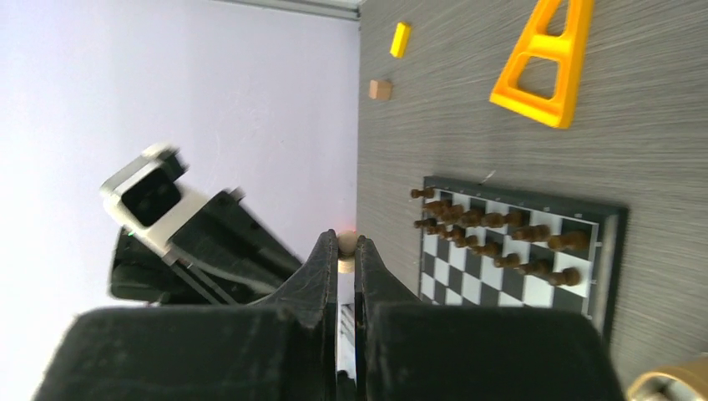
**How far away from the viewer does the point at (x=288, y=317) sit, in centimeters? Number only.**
3.7

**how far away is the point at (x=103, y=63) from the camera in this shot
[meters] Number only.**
0.683

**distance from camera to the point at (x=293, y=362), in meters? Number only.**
0.039

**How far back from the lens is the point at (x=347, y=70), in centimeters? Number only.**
85.6

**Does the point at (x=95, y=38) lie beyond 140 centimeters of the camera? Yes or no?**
no

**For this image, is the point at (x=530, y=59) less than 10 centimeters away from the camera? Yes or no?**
no

